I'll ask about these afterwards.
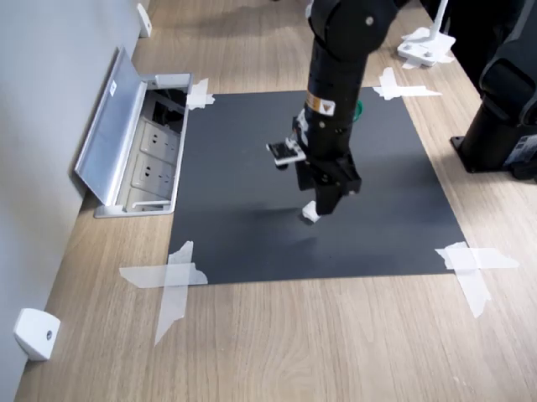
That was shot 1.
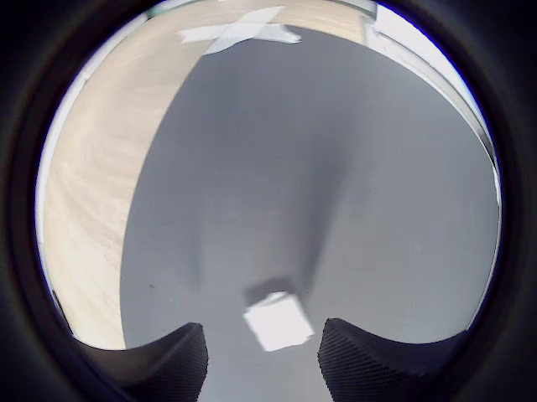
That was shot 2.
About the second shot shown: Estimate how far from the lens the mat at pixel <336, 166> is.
Somewhere near 111 millimeters.
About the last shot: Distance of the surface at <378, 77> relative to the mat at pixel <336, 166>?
81 millimeters
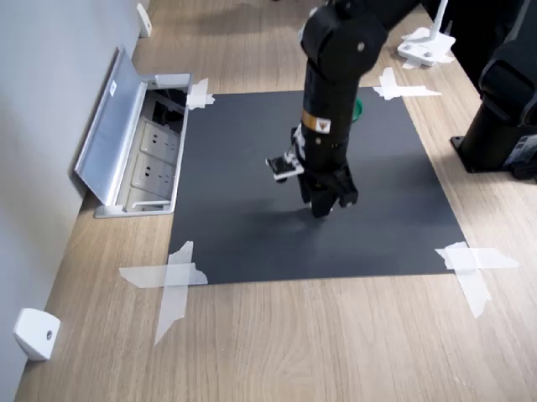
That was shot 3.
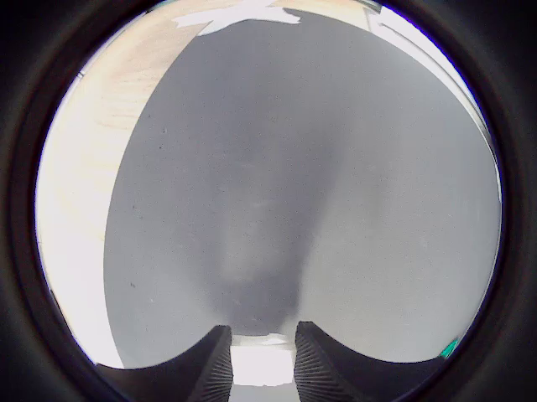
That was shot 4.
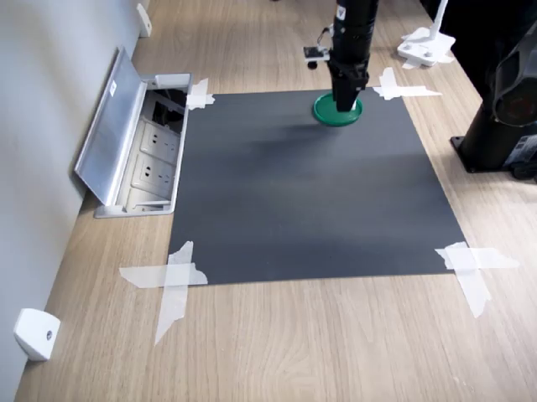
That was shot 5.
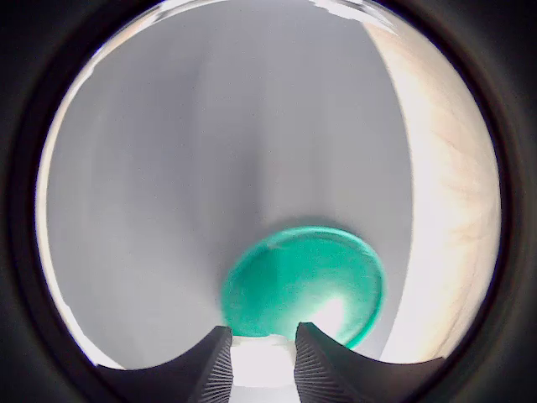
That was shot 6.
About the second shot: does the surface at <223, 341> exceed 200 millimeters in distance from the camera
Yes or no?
No
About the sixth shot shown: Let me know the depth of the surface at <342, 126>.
111 millimeters.
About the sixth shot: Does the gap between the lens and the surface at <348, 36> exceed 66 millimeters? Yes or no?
Yes
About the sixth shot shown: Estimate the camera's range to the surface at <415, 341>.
I'd estimate 111 millimeters.
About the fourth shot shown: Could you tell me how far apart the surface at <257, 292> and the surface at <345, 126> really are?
Roughly 81 millimeters in a straight line.
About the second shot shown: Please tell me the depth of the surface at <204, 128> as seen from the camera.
Roughly 117 millimeters.
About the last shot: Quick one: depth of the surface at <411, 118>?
Somewhere near 111 millimeters.
